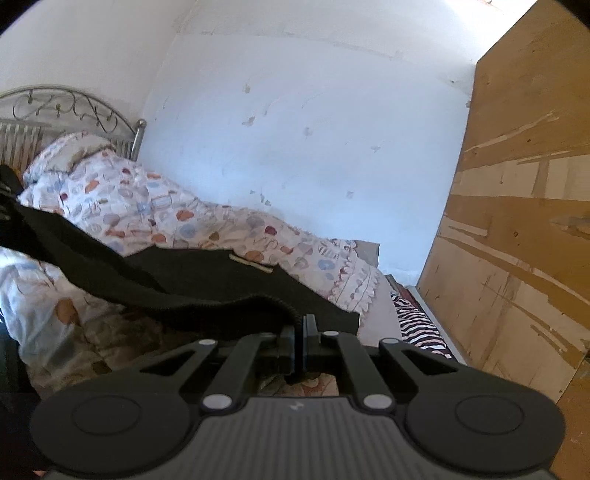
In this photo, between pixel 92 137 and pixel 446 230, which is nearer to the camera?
pixel 92 137

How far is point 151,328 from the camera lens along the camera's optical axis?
1.218ft

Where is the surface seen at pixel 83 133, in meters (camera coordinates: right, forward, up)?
(-1.039, 0.912, 0.599)

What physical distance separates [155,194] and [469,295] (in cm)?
130.4

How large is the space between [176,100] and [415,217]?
1920 mm

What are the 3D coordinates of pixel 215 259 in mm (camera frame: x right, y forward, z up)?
(-209, 675, -3)

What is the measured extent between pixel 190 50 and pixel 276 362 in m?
2.408

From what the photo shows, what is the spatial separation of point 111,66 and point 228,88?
902mm

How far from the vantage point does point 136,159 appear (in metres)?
1.831

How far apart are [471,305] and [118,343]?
1.135 metres

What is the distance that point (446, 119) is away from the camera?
4.666 feet

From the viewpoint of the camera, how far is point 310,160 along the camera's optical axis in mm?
1639

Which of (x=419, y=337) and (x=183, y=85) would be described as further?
(x=183, y=85)

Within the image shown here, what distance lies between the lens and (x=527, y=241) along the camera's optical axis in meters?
0.661

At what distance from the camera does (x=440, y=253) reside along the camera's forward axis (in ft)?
4.671

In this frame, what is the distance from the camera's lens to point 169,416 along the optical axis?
0.155 ft

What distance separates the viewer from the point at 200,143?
5.680 ft

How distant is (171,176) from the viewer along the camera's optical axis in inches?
71.34

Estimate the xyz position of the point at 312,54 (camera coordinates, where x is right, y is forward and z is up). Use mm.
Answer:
(102, 1480, 1379)

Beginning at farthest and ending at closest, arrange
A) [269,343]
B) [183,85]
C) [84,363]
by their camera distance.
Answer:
[183,85], [84,363], [269,343]

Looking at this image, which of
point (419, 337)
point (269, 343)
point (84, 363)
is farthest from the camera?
point (419, 337)

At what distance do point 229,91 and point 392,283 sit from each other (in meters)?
1.664

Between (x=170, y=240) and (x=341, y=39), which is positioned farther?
(x=341, y=39)
